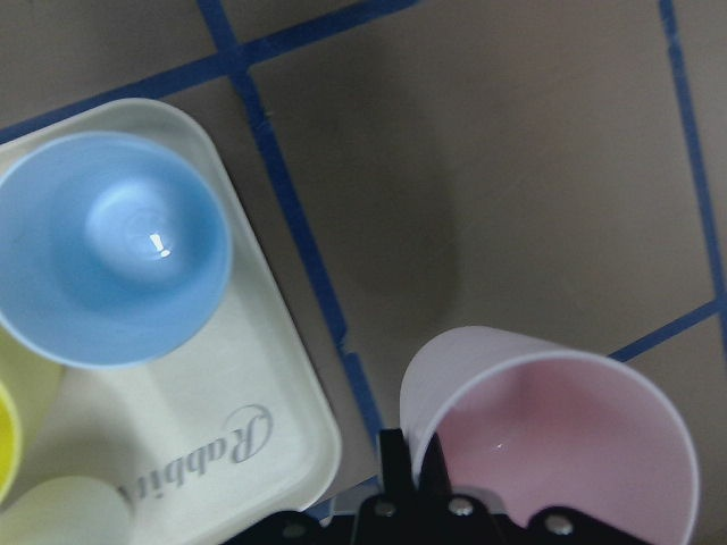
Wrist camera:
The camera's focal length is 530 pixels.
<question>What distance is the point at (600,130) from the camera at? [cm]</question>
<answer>30.2cm</answer>
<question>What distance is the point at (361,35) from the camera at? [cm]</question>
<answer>26.1cm</answer>
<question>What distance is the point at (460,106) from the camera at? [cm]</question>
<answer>27.9cm</answer>
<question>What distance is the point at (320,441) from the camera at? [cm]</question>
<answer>28.4cm</answer>
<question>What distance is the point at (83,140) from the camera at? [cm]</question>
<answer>16.4cm</answer>
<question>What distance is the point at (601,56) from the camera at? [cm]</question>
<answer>29.4cm</answer>
